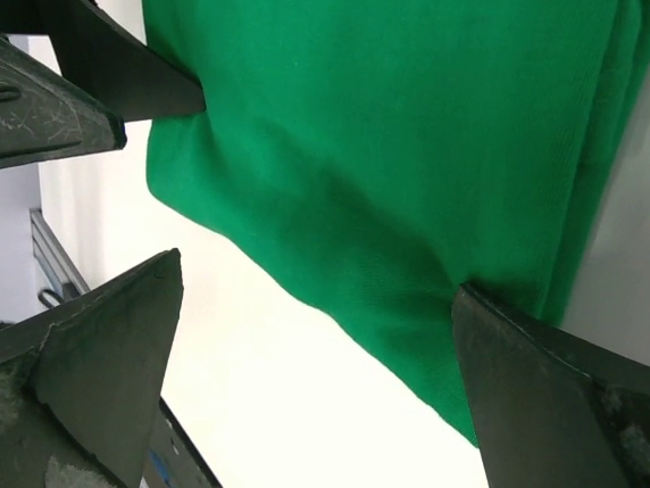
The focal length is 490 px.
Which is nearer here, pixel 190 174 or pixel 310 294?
pixel 310 294

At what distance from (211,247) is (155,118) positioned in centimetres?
8.4

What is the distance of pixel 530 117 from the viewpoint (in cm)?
12.0

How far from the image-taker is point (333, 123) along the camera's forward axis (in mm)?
172

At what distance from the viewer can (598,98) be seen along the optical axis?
11.1cm

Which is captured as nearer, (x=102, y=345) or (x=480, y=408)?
(x=102, y=345)

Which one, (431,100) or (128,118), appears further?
(128,118)

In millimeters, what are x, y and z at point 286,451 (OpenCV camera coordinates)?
(-20, 109, 259)

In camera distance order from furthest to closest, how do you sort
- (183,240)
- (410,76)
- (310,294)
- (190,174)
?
(183,240) → (190,174) → (310,294) → (410,76)

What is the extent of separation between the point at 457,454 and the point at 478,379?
0.200 ft

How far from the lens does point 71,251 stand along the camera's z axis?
57.0cm

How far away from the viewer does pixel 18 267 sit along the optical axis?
75.4 centimetres

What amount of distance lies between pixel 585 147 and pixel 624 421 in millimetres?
73

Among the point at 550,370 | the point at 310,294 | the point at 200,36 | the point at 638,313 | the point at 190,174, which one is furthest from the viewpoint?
the point at 190,174

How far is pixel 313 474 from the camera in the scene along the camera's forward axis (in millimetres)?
243

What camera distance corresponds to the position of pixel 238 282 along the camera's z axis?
270 millimetres

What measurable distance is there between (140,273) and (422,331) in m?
0.09

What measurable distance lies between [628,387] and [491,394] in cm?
4.9

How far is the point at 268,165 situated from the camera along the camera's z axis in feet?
0.69

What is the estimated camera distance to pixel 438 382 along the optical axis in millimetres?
158

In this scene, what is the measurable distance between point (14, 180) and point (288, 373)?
64.8 centimetres

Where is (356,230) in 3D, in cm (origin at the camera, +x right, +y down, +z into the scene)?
(1.1, -0.5, 17.3)

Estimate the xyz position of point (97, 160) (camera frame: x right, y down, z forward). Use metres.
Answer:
(-0.203, -0.074, 0.432)
